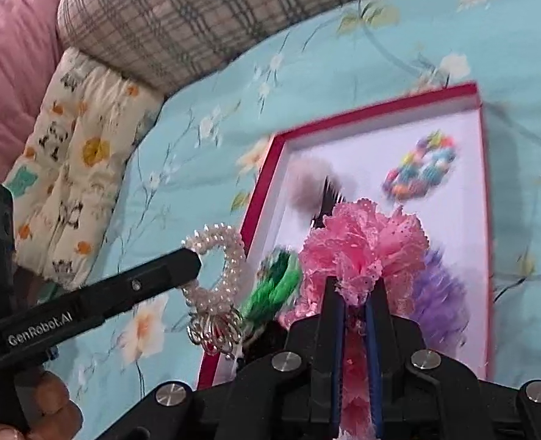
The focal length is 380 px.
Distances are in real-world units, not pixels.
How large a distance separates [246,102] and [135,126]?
1.028 ft

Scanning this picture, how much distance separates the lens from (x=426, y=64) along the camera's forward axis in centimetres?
31.1

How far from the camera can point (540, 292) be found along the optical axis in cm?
17.1

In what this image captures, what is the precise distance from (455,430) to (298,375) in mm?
35

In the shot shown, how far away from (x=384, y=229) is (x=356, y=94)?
28.0 cm

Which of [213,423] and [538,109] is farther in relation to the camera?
[538,109]

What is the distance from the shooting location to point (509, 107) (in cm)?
24.5

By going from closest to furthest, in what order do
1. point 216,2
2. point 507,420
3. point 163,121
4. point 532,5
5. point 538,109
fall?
point 507,420
point 538,109
point 532,5
point 216,2
point 163,121

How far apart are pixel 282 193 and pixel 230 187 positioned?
0.089 metres

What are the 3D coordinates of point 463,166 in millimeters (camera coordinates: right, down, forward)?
(144, -39, 254)

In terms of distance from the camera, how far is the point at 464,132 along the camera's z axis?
26.8cm

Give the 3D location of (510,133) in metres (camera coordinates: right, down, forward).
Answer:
(0.181, -0.064, 0.238)

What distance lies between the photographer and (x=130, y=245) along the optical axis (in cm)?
54.8

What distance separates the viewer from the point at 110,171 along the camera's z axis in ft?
2.248

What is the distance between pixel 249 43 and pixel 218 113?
0.405 feet

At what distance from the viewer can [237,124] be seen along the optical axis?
0.478 m

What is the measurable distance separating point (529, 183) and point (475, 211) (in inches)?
1.73

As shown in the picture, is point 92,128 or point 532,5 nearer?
point 532,5

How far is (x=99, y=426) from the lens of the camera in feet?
1.218

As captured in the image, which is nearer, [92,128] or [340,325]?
[340,325]

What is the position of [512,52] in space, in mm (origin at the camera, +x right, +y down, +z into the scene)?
(203, -145, 250)

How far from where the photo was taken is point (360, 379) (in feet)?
0.390

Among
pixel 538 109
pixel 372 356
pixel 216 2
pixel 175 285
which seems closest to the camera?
pixel 372 356
